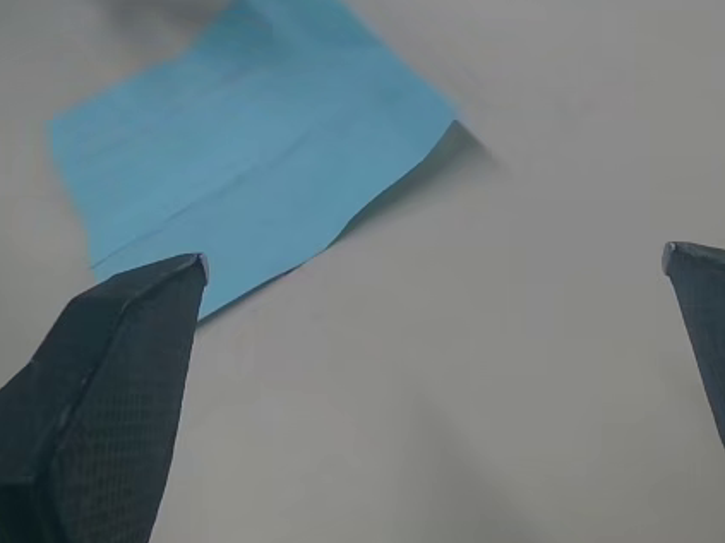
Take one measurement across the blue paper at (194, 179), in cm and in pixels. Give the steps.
True size ≈ 13.4 cm
Edge pixels: (91, 262), (375, 36)
Size in the image = √((375 - 91)² + (262 - 36)²) = 363 px
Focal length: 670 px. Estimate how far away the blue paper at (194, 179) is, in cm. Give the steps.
Depth = focal length · true size / size in the image = 670 · 13.4 / 363 = 24.7 cm
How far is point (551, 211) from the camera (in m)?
0.205
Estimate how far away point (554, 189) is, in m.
0.209
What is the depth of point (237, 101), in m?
0.262
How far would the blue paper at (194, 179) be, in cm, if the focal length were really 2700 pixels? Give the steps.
Depth = focal length · true size / size in the image = 2700 · 13.4 / 363 = 99.7 cm
